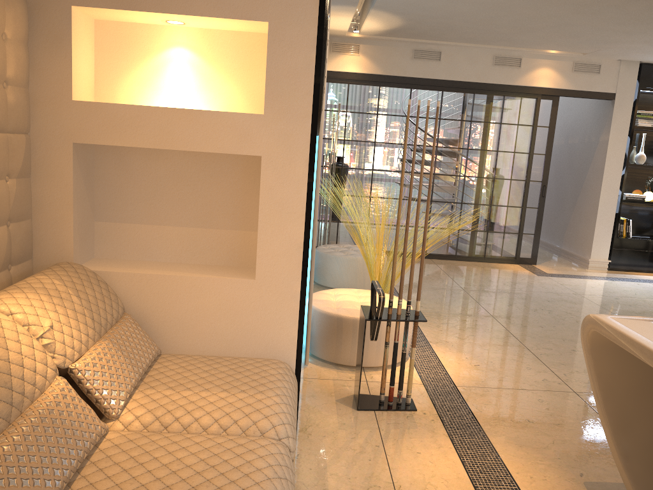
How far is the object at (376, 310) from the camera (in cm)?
297.4
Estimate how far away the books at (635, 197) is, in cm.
737.3
